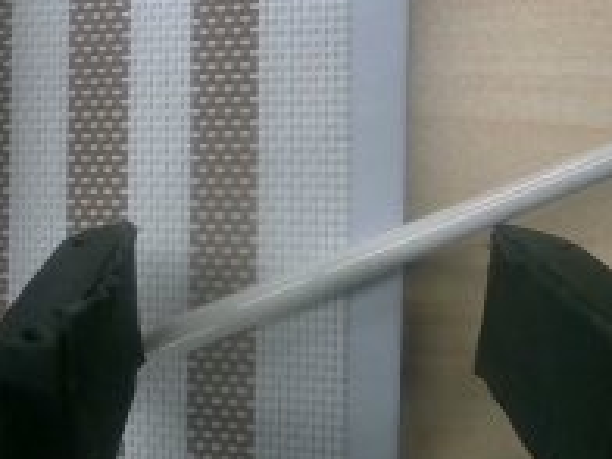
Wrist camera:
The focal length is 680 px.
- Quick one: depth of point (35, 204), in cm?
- 11.7 cm
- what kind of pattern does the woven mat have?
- brown and white stripes
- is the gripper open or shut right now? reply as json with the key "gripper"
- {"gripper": "open"}
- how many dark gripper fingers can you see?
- two
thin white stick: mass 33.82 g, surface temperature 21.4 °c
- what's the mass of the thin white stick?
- 33.82 g
